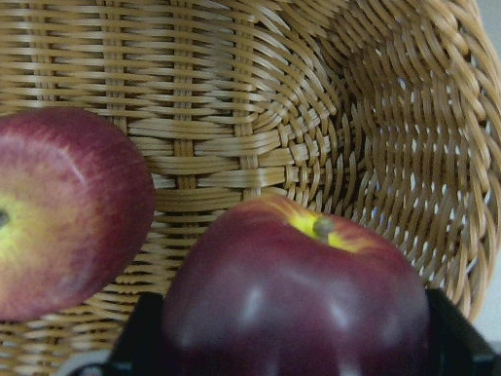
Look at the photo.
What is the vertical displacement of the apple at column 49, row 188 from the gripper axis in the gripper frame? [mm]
44mm up.
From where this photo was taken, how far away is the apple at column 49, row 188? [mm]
147mm.
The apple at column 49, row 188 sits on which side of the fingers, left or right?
Left.
